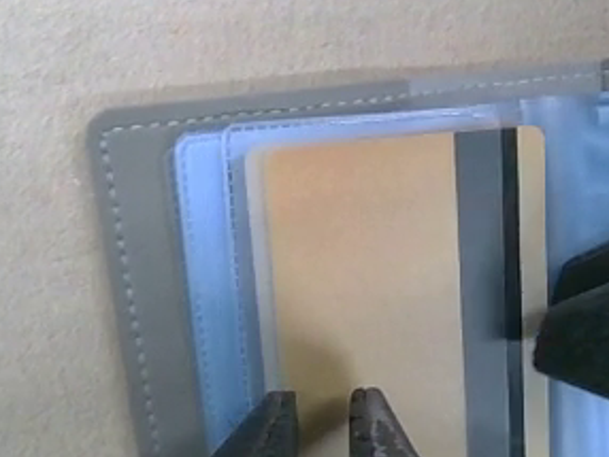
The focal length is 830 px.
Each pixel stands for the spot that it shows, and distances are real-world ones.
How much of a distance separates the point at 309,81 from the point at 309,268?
1.36 inches

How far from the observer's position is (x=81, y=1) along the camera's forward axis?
5.65 inches

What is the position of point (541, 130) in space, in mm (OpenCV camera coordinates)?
(47, -19, 162)

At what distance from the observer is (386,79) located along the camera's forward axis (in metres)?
0.159

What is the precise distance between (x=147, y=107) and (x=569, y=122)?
0.082 meters

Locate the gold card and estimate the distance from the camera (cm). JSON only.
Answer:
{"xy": [358, 241], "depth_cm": 15.5}

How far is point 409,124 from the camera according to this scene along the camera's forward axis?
0.158m

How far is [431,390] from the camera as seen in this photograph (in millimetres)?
163

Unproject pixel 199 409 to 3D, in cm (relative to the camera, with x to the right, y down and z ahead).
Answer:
(-2.0, 3.4, 15.6)

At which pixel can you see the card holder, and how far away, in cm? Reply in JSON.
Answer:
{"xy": [135, 285], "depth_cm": 15.1}

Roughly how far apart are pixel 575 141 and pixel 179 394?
3.62 inches

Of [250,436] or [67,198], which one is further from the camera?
[67,198]

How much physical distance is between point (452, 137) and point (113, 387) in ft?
0.257

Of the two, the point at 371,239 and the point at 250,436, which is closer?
the point at 250,436

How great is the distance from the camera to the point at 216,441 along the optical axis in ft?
0.514

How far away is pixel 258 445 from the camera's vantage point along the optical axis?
11.1 cm

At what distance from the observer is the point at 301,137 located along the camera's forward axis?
5.99 inches

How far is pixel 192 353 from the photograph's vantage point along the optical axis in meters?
0.154
